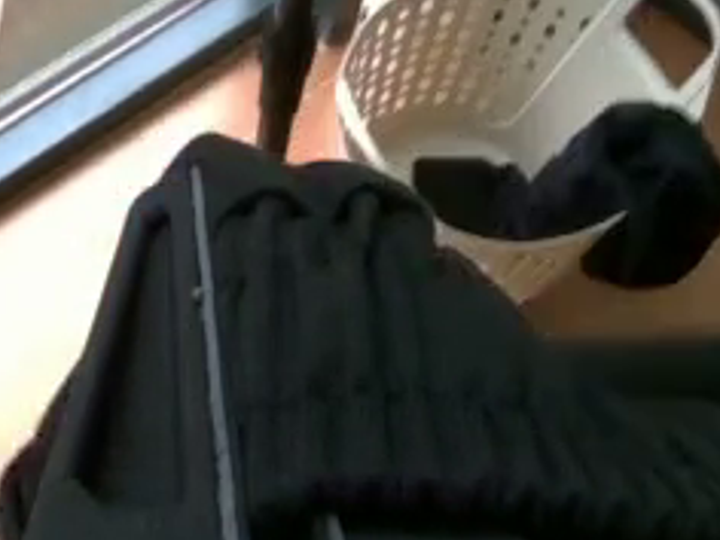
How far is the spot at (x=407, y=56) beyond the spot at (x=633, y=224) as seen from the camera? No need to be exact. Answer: Roughly 0.2 m
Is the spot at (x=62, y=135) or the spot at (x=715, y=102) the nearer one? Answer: The spot at (x=62, y=135)
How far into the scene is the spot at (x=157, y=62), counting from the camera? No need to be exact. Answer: Roughly 1.4 m
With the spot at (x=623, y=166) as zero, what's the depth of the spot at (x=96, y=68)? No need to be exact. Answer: Roughly 0.2 m
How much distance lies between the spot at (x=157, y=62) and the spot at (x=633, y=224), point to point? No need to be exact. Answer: Roughly 0.7 m
